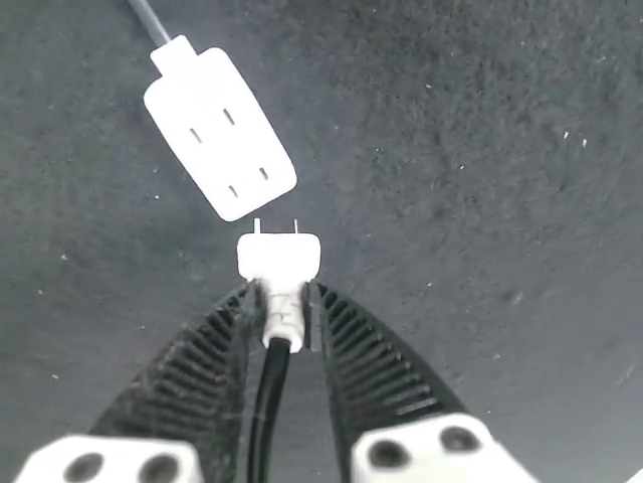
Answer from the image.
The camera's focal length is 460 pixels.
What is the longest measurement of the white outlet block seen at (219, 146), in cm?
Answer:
~5.8cm
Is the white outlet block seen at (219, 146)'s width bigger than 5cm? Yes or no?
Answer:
no
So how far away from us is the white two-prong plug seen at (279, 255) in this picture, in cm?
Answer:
~13.8cm
